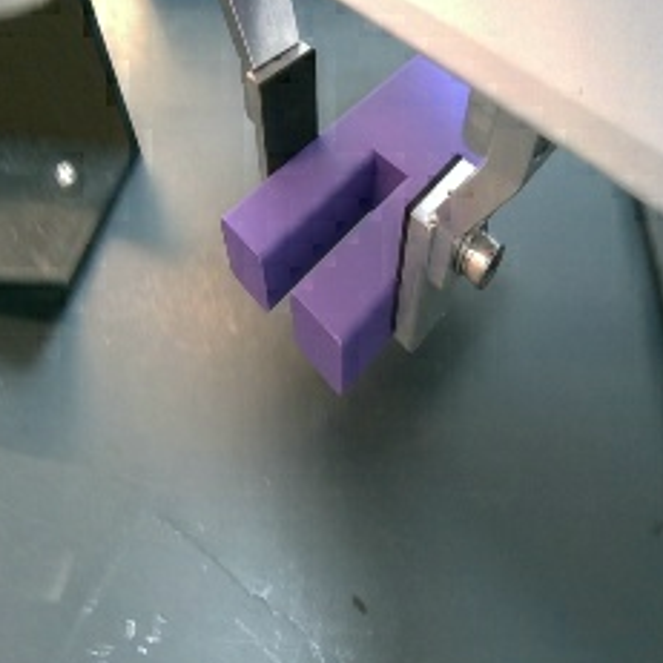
The distance between the lens and the surface at [208, 561] is 14.6 cm.
The photo places the surface at [368, 254] at a depth of 13.8 cm.
Checking the surface at [182, 483] against the surface at [518, 615], the farther from the camera turns out to be the surface at [182, 483].
Behind the surface at [268, 572], at a greater camera distance, sits the surface at [81, 144], by 9.3 cm.
